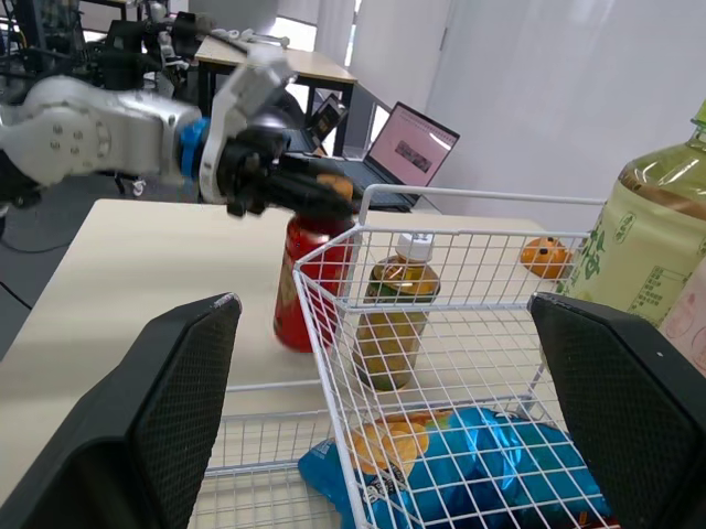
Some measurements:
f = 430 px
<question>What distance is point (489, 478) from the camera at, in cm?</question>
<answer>Roughly 22.1 cm</answer>
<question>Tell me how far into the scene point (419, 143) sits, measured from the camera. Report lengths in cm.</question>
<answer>Roughly 112.2 cm</answer>
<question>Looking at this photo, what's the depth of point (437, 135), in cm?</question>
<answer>Roughly 108.7 cm</answer>
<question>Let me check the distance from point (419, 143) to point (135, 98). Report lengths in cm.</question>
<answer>Roughly 88.8 cm</answer>
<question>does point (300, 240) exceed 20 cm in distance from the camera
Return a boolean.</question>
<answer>True</answer>
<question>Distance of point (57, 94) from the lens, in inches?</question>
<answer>Roughly 11.4 in</answer>
